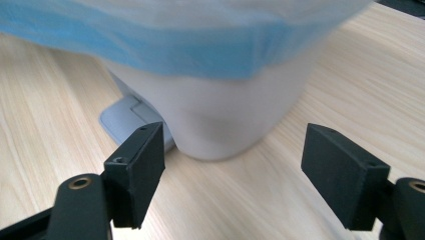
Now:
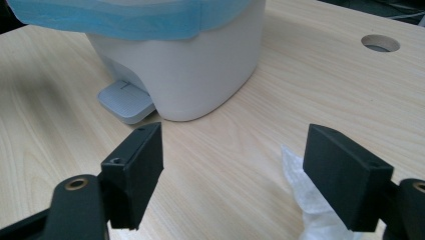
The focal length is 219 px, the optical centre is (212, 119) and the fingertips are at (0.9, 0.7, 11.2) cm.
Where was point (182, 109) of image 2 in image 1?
[210, 149]
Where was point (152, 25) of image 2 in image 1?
[194, 58]
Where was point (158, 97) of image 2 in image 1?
[181, 134]
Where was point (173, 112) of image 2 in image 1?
[197, 150]
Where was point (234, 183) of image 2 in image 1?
out of view
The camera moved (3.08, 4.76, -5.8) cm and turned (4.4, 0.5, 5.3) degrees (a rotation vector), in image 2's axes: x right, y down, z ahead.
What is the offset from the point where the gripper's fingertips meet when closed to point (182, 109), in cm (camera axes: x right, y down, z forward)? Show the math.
Match in image 1: (210, 149)
Lens distortion: small
Without the rotation = (210, 149) rotated by (-4.4, -0.5, -5.3) degrees = (212, 166)
Parallax in y = 166 - 109 = 57 px
Pixels from centre = 166 - 119 = 47 px
Depth = (focal length × move down - pixels from centre × move ahead) / parallax = (219 × 4.76 - 47 × (-5.8)) / 57 = (1042.44 - (-272.6)) / 57 = 1315.04 / 57 = 23.1 cm
Right of the camera = (x - centre x) × depth / focal length = (182 - 212) × 23.1 / 219 = -3.2 cm
Down from the camera = (y - centre y) × depth / focal length = (109 - 119) × 23.1 / 219 = -1.1 cm
Offset = (right, down, depth) - fingertips = (-3.2, -1.1, 23.1) - (0.9, 0.7, 11.2) = (-4.1, -1.8, 11.9) cm
Between the fingers? no
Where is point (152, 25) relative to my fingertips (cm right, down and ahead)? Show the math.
Match in image 1: (194, 58)
Lens distortion: small
Without the rotation = (194, 58) rotated by (-4.4, -0.5, -5.3) degrees = (188, 78)
Parallax in y = 78 - 25 = 53 px
Pixels from centre = 78 - 119 = -41 px
Depth = (focal length × move down - pixels from centre × move ahead) / parallax = (219 × 4.76 - (-41) × (-5.8)) / 53 = (1042.44 - 237.8) / 53 = 804.64 / 53 = 15.2 cm
Right of the camera = (x - centre x) × depth / focal length = (152 - 212) × 15.2 / 219 = -4.2 cm
Down from the camera = (y - centre y) × depth / focal length = (25 - 119) × 15.2 / 219 = -6.5 cm
Offset = (right, down, depth) - fingertips = (-4.2, -6.5, 15.2) - (0.9, 0.7, 11.2) = (-5.1, -7.2, 4.0) cm
Between the fingers? no
